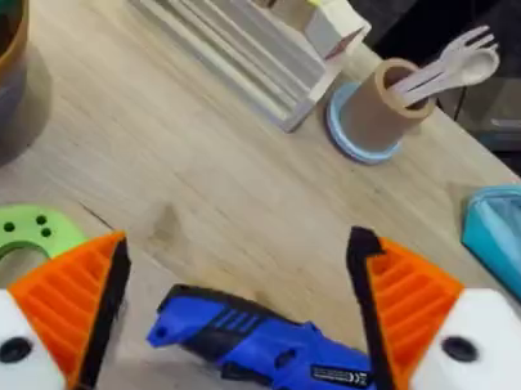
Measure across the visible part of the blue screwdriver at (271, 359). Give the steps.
Real span ≈ 4.6 cm
Edges: (263, 384), (285, 318)
Span in pixels = √((285 − 263)² + (384 − 318)²) = 70 px
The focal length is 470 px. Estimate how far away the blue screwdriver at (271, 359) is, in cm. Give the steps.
Depth = focal length × real span / span in pixels = 470 × 4.6 / 70 = 30.9 cm
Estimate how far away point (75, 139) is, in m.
0.34
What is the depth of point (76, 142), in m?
0.34
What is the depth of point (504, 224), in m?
0.42
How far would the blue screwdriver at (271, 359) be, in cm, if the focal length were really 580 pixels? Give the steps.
Depth = focal length × real span / span in pixels = 580 × 4.6 / 70 = 38.1 cm
